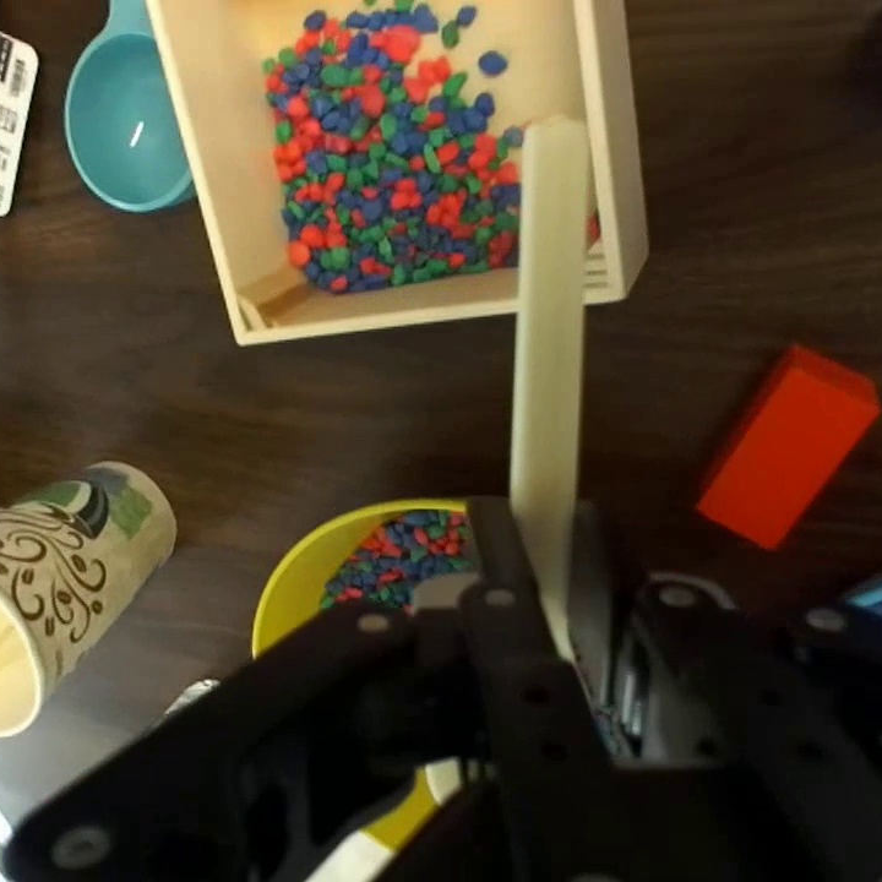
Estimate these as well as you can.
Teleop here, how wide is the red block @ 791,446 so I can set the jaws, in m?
approximately 0.033 metres
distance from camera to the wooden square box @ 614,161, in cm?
approximately 25.2 centimetres
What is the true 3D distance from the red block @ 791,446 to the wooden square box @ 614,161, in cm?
approximately 10.9 centimetres
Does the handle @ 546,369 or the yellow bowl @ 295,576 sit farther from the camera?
the yellow bowl
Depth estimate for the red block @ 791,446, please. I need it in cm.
approximately 28.6 centimetres
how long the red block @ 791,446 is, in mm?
approximately 65 millimetres
